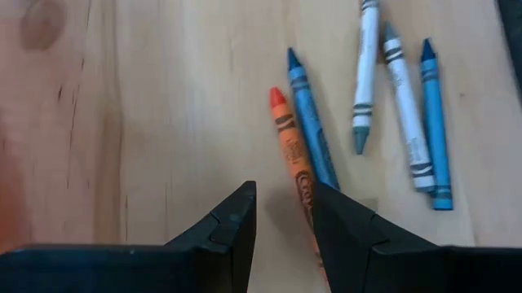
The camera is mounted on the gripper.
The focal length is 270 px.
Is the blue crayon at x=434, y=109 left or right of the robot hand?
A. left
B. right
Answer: B. right
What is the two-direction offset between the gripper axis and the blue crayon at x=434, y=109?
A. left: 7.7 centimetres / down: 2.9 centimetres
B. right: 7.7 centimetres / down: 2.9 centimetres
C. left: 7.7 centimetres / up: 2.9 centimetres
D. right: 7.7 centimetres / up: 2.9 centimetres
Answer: D. right: 7.7 centimetres / up: 2.9 centimetres
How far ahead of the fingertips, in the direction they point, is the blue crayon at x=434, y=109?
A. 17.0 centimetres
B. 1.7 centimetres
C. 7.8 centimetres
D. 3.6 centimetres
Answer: D. 3.6 centimetres
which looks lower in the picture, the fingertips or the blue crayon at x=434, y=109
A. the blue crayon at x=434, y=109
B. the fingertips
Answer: B. the fingertips
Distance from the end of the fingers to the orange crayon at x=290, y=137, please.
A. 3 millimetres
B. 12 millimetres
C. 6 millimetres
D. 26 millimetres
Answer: D. 26 millimetres
